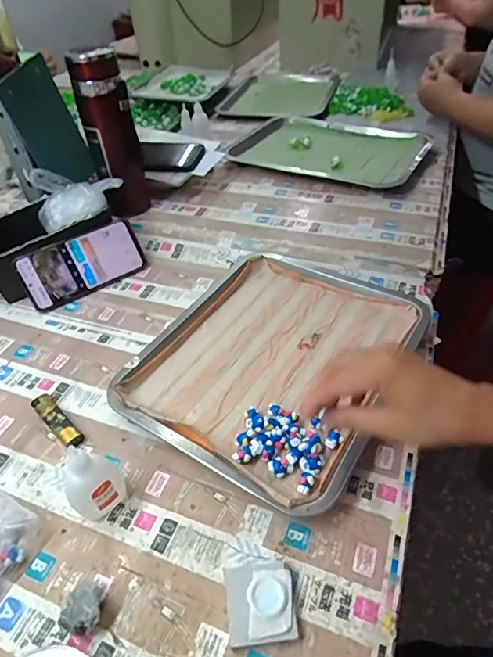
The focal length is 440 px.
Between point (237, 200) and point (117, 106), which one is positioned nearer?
point (117, 106)

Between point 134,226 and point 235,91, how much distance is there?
647 mm

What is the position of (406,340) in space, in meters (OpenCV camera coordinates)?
(0.185, 0.014, 0.503)

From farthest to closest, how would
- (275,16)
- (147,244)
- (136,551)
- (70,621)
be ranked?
(275,16) → (147,244) → (136,551) → (70,621)

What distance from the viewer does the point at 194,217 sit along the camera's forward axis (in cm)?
68.1

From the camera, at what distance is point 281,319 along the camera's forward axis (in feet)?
1.797

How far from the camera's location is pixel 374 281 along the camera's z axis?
57.1cm

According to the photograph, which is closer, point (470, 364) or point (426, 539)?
point (426, 539)

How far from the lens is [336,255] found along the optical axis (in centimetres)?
59.9

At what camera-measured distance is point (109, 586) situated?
0.342 metres

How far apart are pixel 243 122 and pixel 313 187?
33.7 cm

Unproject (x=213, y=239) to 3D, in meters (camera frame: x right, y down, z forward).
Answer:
(-0.049, -0.132, 0.652)

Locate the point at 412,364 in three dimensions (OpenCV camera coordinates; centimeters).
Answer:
(12.3, 2.6, 32.2)

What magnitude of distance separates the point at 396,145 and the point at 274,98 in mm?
376

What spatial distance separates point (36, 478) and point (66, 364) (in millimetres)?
144

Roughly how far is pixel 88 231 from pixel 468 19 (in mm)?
1116

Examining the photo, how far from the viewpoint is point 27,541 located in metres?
0.365

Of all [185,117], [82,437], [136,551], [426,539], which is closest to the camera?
[136,551]

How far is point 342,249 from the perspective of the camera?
602mm

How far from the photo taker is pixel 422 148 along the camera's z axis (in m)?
0.753

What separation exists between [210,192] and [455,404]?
567mm

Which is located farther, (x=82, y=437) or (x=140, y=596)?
(x=82, y=437)

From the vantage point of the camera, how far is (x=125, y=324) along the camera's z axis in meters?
0.558
